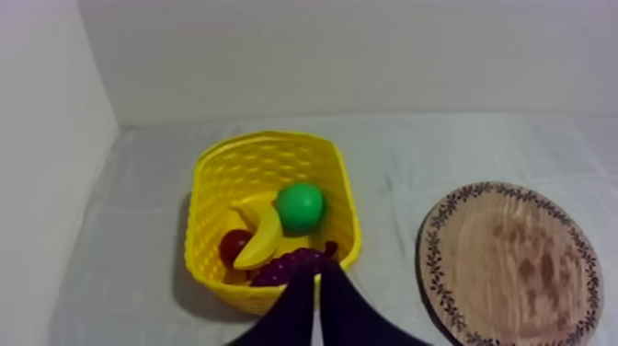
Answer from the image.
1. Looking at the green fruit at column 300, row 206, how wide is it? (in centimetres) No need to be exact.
6 centimetres
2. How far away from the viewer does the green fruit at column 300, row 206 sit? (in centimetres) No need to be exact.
45 centimetres
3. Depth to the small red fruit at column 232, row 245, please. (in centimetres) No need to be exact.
43 centimetres
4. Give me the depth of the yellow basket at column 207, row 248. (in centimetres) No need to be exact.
40 centimetres
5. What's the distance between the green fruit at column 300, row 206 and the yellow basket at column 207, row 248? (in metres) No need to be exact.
0.13 metres
